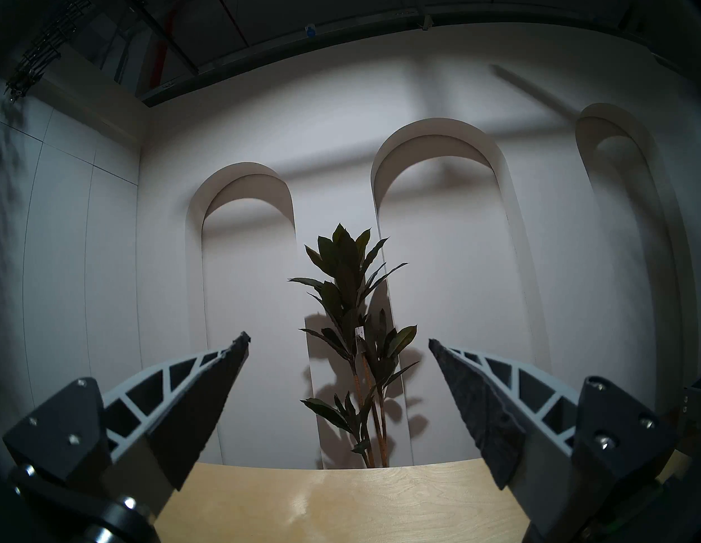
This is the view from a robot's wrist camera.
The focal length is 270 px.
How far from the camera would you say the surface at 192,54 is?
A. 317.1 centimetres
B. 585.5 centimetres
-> A
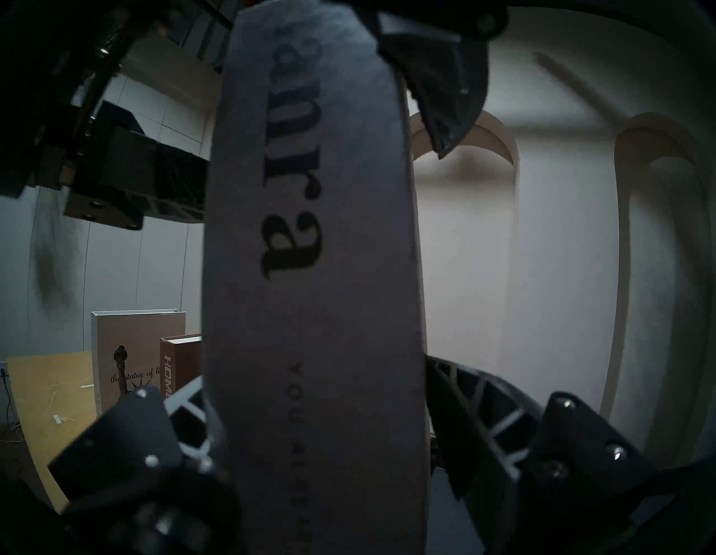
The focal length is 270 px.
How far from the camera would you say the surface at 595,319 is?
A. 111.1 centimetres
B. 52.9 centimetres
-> A
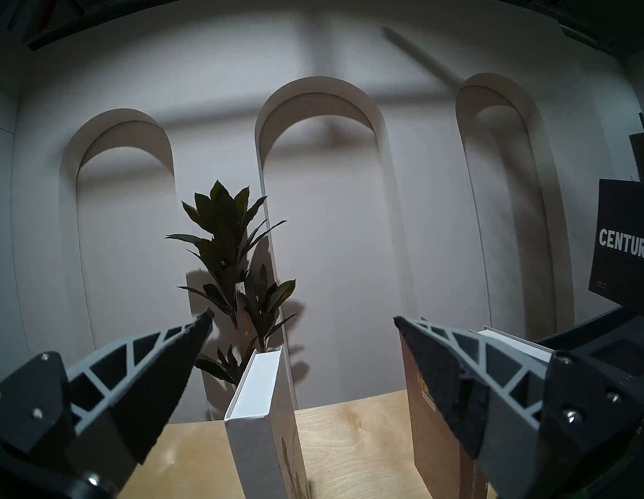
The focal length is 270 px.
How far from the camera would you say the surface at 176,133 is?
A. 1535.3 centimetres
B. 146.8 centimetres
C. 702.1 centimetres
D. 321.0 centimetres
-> B
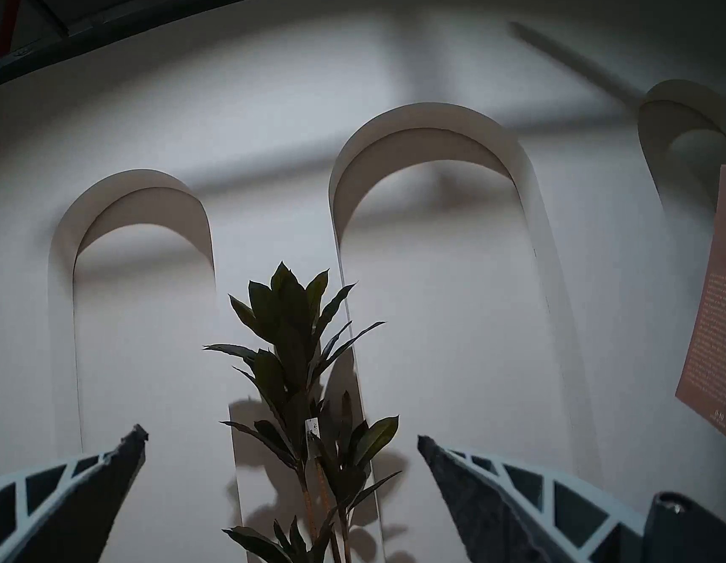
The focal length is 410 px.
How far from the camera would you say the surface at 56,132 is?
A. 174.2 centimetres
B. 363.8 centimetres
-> A
